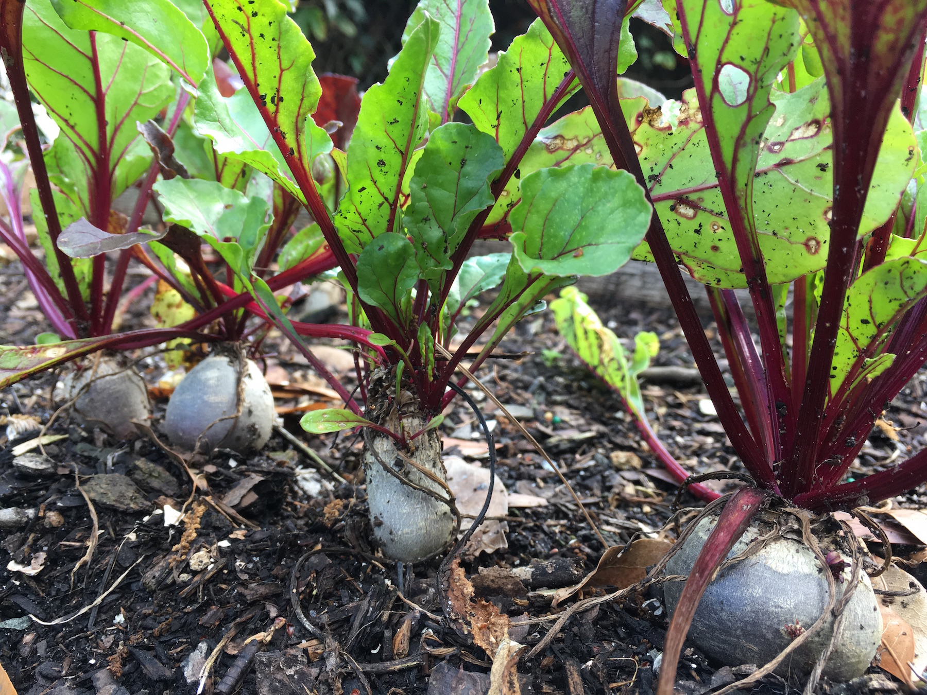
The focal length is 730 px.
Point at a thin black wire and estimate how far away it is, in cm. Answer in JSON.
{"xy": [486, 503], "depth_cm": 21.6}
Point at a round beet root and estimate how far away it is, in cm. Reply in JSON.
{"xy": [221, 406], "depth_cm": 29.4}
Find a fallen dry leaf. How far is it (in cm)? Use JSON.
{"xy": [620, 566], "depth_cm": 22.9}
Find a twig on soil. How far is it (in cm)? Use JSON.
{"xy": [528, 437], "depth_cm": 23.3}
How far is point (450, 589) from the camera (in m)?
0.22
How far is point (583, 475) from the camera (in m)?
0.32
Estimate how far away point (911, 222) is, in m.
0.23
